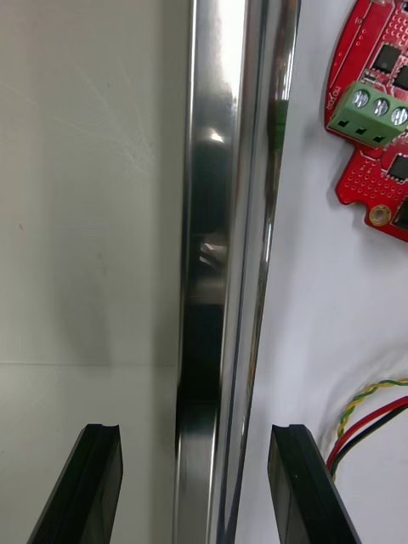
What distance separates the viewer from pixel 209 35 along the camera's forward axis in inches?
2.43

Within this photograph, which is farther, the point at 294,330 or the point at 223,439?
the point at 294,330

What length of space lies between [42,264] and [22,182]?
0.086 ft

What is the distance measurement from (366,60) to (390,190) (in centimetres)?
3.5

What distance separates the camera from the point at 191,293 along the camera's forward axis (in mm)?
77

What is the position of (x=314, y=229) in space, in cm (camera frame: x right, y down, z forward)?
(3.6, -1.3, 10.3)

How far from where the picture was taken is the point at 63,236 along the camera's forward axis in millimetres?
106

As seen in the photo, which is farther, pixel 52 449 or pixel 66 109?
pixel 52 449

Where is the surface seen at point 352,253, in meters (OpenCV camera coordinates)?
(0.049, -0.006, 0.105)

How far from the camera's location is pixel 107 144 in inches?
3.85

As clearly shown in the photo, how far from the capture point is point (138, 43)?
90 millimetres

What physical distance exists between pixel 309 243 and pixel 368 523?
126 millimetres

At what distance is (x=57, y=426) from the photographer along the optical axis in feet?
0.418

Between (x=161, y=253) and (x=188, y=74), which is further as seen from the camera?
(x=161, y=253)

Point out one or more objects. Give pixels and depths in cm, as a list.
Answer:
- red board [370,171]: 9.3 cm

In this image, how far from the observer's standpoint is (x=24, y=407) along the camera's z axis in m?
0.125

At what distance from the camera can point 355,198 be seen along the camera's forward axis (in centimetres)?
9.6

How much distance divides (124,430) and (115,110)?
0.367 feet
